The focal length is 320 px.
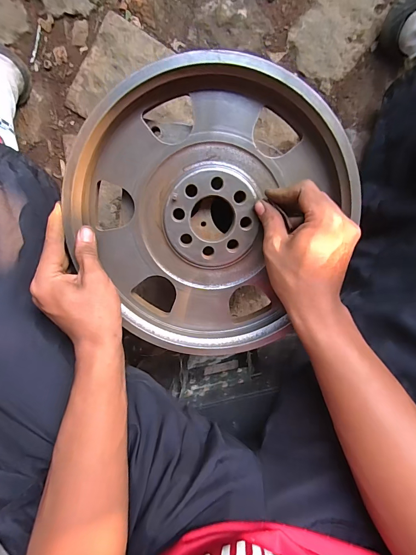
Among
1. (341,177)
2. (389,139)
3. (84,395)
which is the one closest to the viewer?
(84,395)

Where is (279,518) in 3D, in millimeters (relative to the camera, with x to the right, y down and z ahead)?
(73, 243, 327)

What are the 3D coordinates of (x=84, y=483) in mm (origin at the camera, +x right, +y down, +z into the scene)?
(-108, 179, 283)

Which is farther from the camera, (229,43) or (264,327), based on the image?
(229,43)

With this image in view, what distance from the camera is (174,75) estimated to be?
0.311 meters

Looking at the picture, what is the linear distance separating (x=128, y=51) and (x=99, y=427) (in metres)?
0.591

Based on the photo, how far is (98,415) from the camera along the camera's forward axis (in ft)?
0.984

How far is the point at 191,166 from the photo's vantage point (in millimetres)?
355

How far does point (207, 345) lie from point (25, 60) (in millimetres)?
597

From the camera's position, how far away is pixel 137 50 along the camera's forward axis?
56.0cm

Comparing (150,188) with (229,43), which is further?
(229,43)

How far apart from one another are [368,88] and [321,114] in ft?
1.238

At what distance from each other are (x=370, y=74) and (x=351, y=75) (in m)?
0.033

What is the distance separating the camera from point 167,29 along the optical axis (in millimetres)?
572

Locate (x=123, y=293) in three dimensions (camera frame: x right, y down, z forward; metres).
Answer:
(-0.100, 0.019, 0.385)

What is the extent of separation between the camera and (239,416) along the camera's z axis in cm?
43.0

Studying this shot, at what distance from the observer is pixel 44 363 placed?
33.8 cm

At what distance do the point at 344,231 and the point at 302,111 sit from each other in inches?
5.16

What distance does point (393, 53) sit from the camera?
1.860 feet

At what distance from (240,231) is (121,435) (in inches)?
9.62

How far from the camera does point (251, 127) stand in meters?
0.342

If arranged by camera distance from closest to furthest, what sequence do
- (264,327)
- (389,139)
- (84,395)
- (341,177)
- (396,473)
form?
1. (396,473)
2. (84,395)
3. (341,177)
4. (264,327)
5. (389,139)

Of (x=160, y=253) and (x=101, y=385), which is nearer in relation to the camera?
(x=101, y=385)
